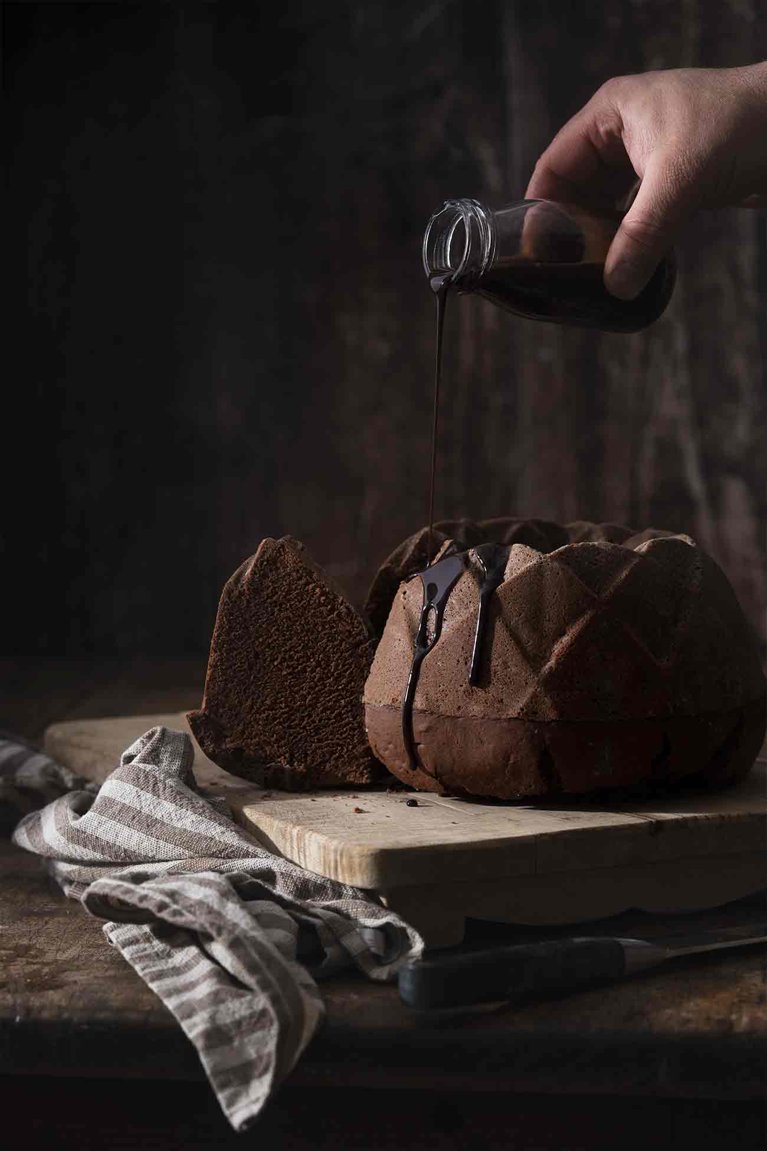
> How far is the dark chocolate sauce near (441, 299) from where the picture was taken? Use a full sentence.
The dark chocolate sauce near (441, 299) lies at roughly 82.4 centimeters from the camera.
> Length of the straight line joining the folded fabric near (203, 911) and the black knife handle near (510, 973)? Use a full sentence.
The folded fabric near (203, 911) and the black knife handle near (510, 973) sit about 11.5 centimeters from each other.
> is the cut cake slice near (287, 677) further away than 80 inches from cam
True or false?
False.
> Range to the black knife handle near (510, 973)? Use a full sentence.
From the viewpoint of this photo, the black knife handle near (510, 973) is 65.8 centimeters away.
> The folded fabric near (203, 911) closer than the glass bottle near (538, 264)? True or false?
True.
